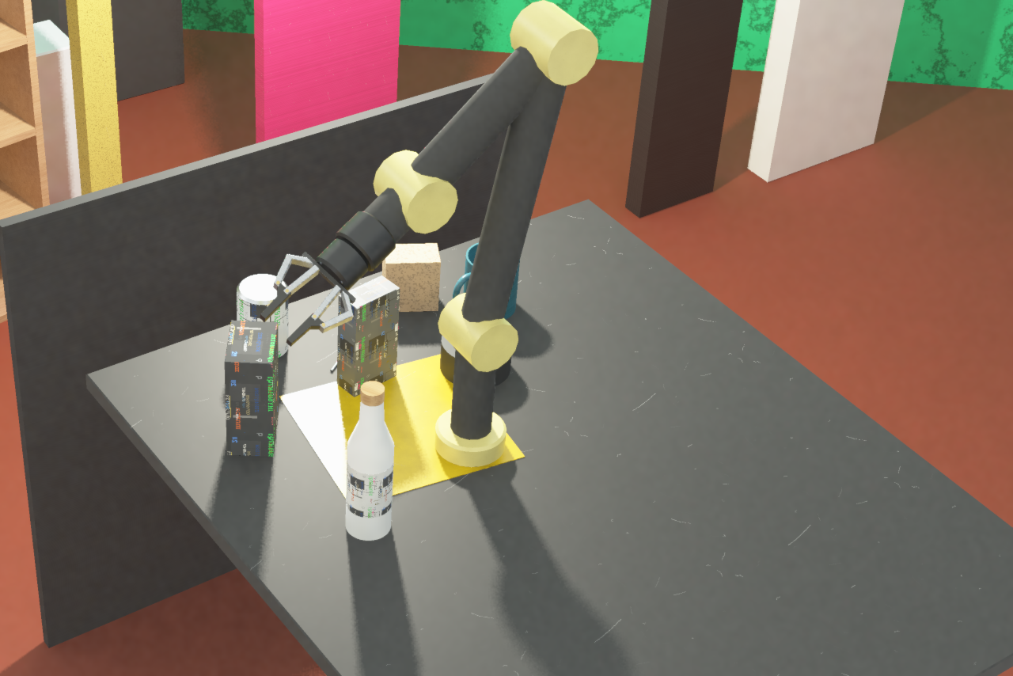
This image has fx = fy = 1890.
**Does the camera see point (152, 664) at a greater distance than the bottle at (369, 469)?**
yes

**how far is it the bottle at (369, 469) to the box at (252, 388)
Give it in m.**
Estimated: 0.23 m.

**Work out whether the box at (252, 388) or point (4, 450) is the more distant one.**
Point (4, 450).

